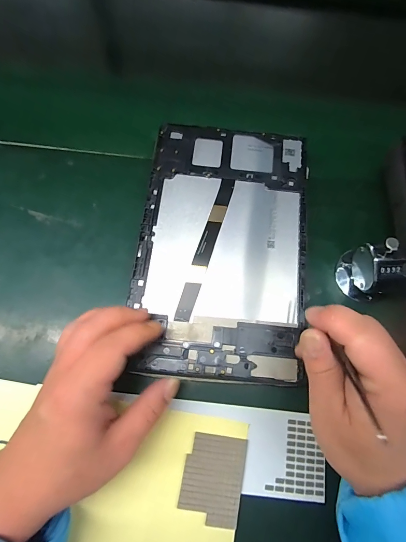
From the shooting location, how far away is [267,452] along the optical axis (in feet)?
0.827

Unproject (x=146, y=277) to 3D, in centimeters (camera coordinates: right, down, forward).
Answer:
(-4.8, 0.6, 27.4)

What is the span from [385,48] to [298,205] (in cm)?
77.7

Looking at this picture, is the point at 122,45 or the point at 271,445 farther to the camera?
the point at 122,45

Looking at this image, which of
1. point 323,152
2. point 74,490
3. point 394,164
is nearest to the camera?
point 74,490

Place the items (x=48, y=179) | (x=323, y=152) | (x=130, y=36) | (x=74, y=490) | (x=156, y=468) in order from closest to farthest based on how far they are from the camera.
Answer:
(x=74, y=490), (x=156, y=468), (x=48, y=179), (x=130, y=36), (x=323, y=152)

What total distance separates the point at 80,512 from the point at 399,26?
106.4 centimetres

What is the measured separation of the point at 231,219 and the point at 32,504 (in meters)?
0.244

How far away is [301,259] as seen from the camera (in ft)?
0.904

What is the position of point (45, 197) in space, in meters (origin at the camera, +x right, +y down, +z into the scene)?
(-0.159, -0.075, 0.326)

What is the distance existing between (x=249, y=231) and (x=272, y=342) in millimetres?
103

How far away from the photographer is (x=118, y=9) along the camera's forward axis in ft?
2.306

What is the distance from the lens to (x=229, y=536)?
23.4 centimetres

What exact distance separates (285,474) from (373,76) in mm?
969

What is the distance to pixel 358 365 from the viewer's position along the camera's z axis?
167 mm

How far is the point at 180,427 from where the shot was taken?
0.255 m

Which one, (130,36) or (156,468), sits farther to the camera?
(130,36)

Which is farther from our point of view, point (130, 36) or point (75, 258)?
point (130, 36)

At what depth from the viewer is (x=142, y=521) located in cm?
23.5

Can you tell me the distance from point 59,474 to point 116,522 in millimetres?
87

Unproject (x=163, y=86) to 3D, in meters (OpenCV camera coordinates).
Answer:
(-0.106, -0.516, 0.880)

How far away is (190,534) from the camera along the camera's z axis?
0.233 metres

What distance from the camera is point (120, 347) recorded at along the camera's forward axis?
0.204 m
